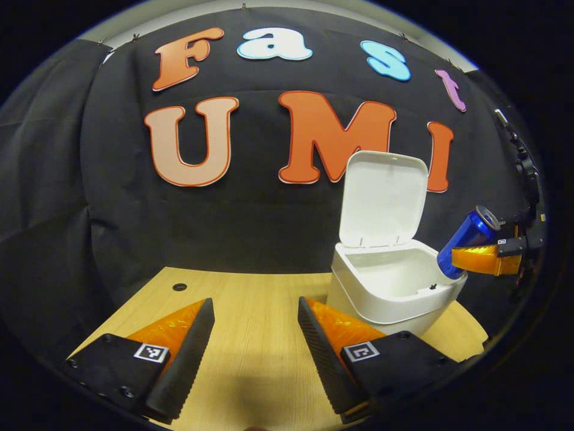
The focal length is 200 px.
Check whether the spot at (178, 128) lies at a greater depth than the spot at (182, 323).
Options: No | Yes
Yes
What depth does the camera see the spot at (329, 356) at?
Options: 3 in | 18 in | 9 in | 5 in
3 in
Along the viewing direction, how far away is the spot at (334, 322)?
4 in
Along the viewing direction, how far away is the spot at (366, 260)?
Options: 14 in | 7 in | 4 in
14 in
